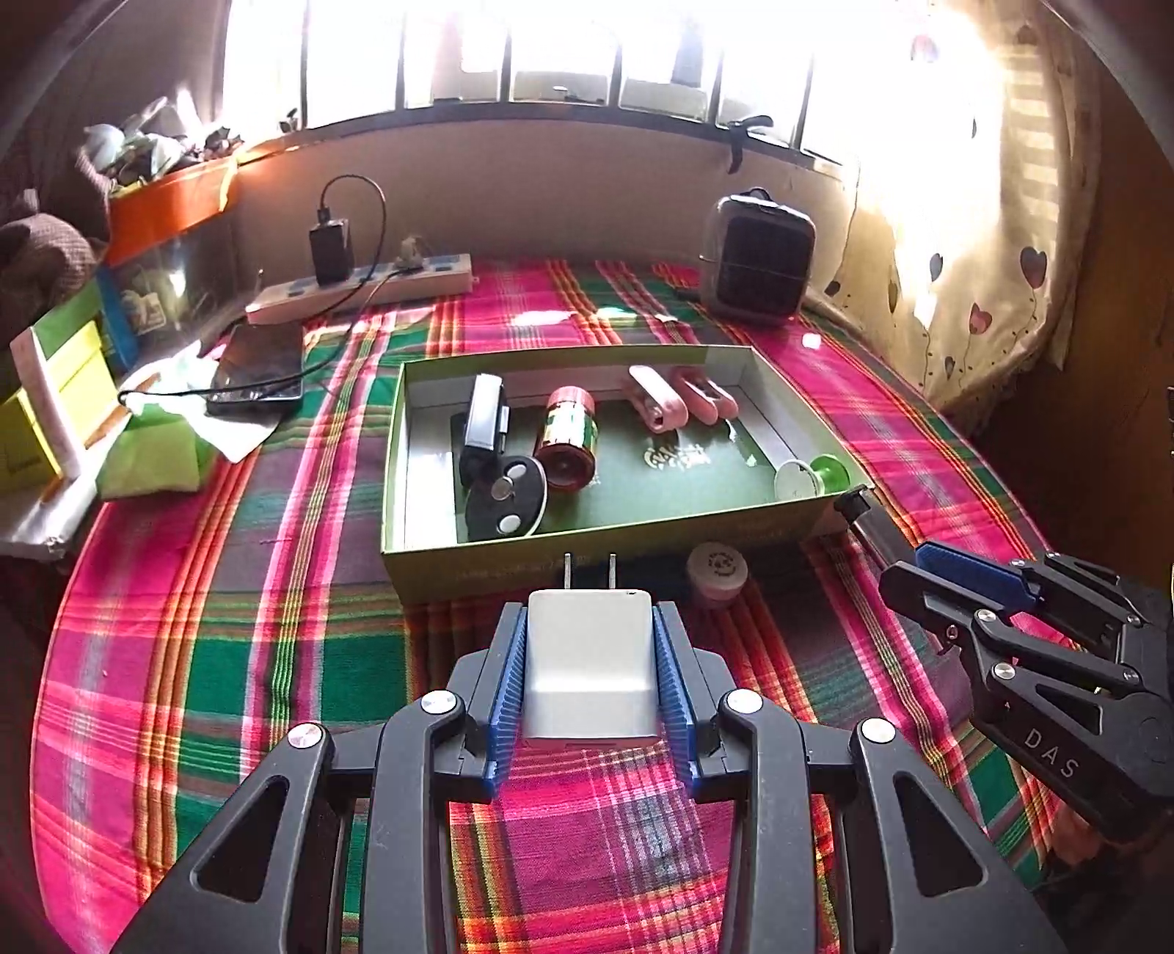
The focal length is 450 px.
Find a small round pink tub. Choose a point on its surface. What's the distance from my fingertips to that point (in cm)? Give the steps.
Where the fingertips would meet: at (585, 616), depth ~ 13.1 cm
Small round pink tub: at (717, 572), depth ~ 18.3 cm
Forward = object depth - fingertip depth = 18.3 - 13.1 = 5.2 cm
Right of the fingertips ~ 5.6 cm
Down from the fingertips ~ -0.4 cm
Total distance = sqrt(forward**2 + right**2 + down**2) = sqrt(5.2**2 + 5.6**2 + (-0.4)**2) = 7.7 cm
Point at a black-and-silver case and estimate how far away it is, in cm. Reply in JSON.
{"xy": [482, 418], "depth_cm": 22.5}
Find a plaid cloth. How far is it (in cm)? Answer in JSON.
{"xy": [221, 661], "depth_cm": 14.3}
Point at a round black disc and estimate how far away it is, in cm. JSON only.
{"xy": [507, 499], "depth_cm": 19.9}
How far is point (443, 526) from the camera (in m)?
0.21
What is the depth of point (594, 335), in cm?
36.9
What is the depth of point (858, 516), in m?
0.15
